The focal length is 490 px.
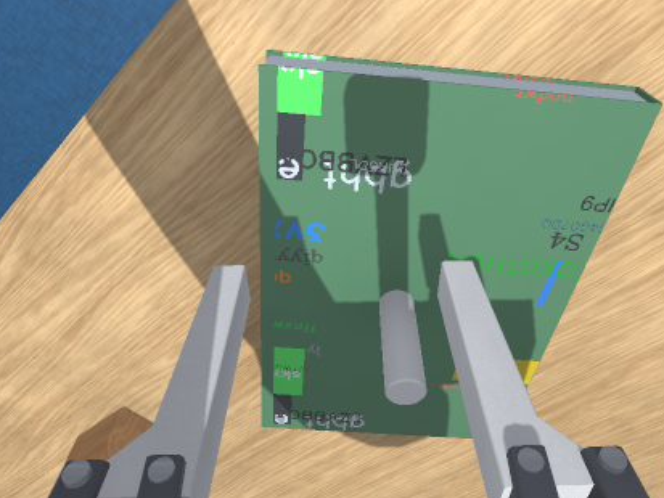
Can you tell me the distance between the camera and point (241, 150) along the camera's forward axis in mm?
239

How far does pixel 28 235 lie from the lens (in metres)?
0.275

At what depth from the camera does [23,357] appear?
33.7 cm

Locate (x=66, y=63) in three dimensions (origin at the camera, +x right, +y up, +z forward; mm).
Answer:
(-519, 368, 975)

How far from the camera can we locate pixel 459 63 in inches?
8.23

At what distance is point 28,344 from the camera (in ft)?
1.078

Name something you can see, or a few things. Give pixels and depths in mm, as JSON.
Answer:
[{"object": "book", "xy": [415, 206], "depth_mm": 229}, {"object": "cylinder", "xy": [401, 349], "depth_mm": 229}]

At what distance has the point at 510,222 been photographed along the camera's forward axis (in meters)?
0.233

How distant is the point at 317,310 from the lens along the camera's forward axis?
273mm

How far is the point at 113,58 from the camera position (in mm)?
966

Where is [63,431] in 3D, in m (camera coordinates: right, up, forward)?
(-0.201, -0.136, 0.387)
